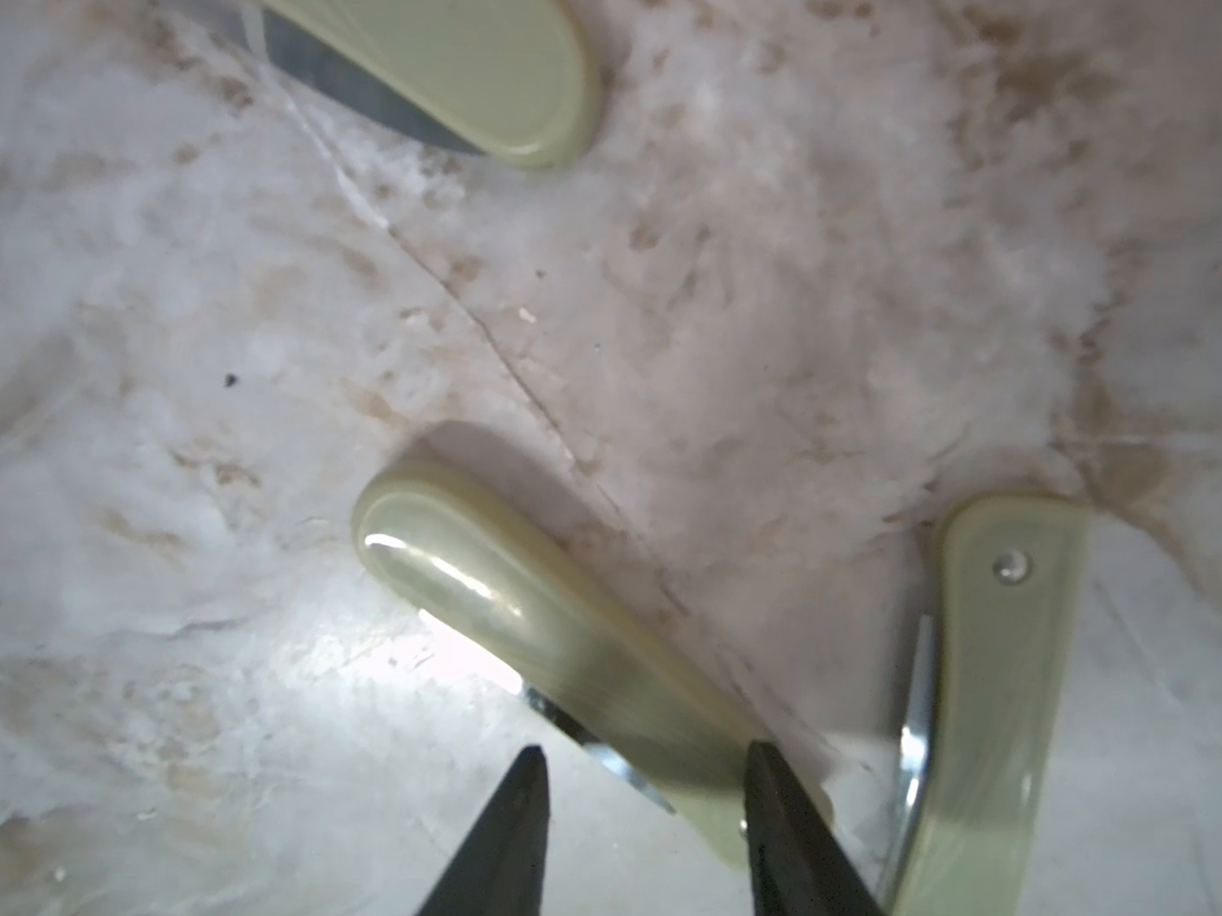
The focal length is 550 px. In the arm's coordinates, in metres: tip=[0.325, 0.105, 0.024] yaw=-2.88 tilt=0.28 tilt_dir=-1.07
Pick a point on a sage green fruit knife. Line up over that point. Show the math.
Sage green fruit knife: pixel (521, 605)
Spot straight below the gripper: (653, 757)
Offset right in the image ≈ -0.023 m
Offset up in the image ≈ 0.027 m
Image right, in the arm's axes = (cos(yaw), sin(yaw)) = (cos(-2.88), sin(-2.88)) = (-0.966, -0.259)
Image up, in the arm's axes = (-sin(yaw), cos(yaw)) = (0.259, -0.966)
Move = offset right × image right + offset up × image up = -0.023 × (-0.966, -0.259) + 0.027 × (0.259, -0.966) = (0.029, -0.020) m
New position = tip + move = (0.325, 0.105) + (0.029, -0.020) = (0.354, 0.085) m
Length of the move = √(0.029² + (-0.020)²) = 0.035 m
Lined up already (within 0.02 m)? 0.035 ≥ 0.02, so no
